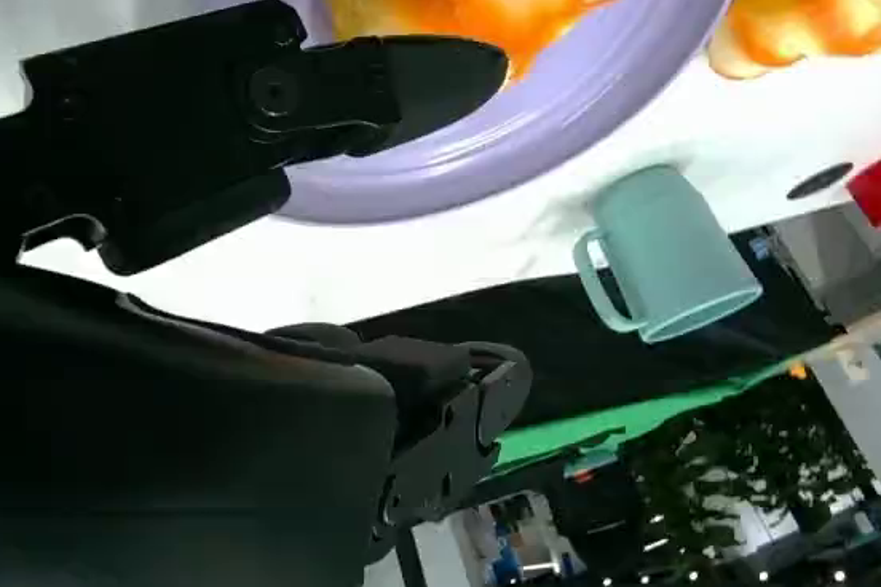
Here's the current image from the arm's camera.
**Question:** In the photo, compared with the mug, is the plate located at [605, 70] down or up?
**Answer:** up

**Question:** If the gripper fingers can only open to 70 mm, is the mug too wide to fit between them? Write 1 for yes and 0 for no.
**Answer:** 1

